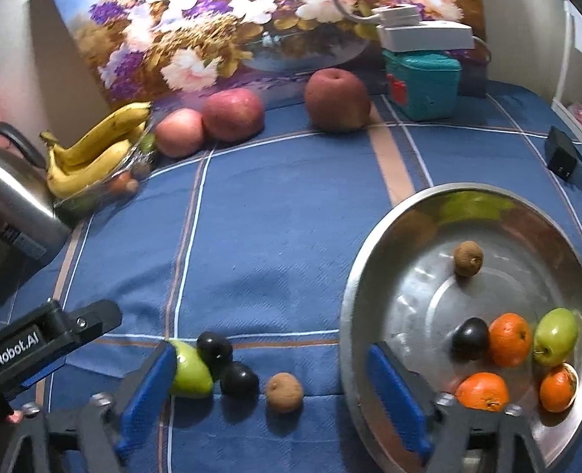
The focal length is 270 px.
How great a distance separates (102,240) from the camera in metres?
0.293

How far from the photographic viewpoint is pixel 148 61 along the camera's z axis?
28.7 centimetres

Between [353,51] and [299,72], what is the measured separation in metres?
0.081

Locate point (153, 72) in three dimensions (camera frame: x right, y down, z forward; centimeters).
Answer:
(-18.9, -24.7, 30.1)

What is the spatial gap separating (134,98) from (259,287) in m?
0.356

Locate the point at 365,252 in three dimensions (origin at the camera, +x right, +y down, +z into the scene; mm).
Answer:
(49, 10, 173)

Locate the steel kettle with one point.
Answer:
(4, 198)

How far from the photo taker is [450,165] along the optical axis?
0.786ft

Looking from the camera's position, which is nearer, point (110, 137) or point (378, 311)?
point (378, 311)

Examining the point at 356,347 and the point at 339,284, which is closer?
the point at 356,347

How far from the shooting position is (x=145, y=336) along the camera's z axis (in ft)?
0.673

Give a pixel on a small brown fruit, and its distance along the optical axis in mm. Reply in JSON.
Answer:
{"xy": [284, 392], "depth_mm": 145}

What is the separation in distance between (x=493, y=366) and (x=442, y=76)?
0.958 feet

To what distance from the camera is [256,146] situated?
1.023 feet

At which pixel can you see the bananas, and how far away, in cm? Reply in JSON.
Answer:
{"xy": [96, 150], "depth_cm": 30.1}

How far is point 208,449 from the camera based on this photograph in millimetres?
143

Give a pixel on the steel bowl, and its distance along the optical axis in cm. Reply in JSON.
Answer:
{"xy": [368, 295], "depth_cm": 16.9}

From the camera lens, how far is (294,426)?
0.146 m

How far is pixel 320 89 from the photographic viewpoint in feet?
0.845

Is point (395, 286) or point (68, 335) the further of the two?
point (395, 286)

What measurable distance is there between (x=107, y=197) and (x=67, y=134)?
0.157 meters
